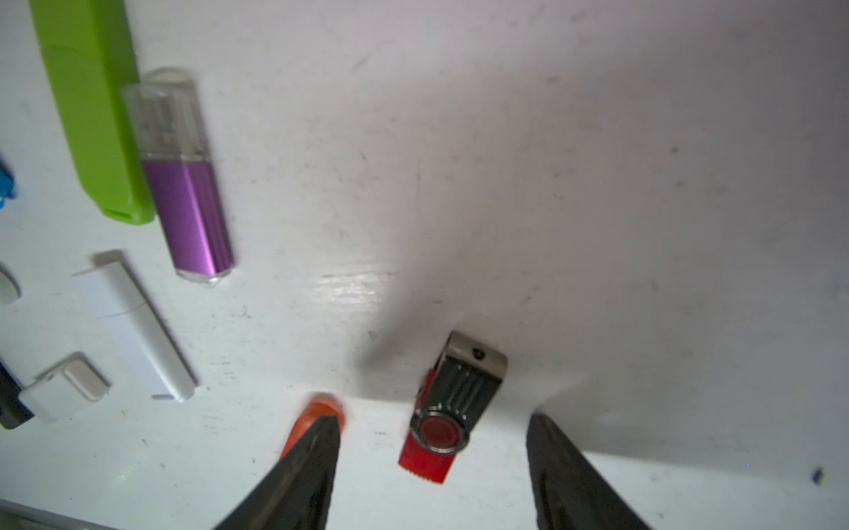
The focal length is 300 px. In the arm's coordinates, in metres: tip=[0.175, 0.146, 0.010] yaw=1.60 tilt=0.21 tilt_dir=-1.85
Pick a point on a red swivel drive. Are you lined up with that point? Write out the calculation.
Red swivel drive: at (453, 403)
Spot straight below the gripper: (425, 434)
Gap right in the picture: about 0.008 m
Gap up in the picture: about 0.016 m
Picture right, in the arm's axes = (cos(yaw), sin(yaw)) = (cos(1.60), sin(1.60)) = (-0.029, 1.000)
Picture up, in the arm's axes = (-sin(yaw), cos(yaw)) = (-1.000, -0.029)
Move = gap right * picture right + gap up * picture up = 0.008 * (-0.029, 1.000) + 0.016 * (-1.000, -0.029) = (-0.016, 0.008) m
Target = tip + move = (0.175, 0.146) + (-0.016, 0.008) = (0.159, 0.154) m
Distance to move = sqrt((-0.016)^2 + 0.008^2) = 0.018 m
Lined up (within 0.02 m)? 0.018 < 0.02, so yes
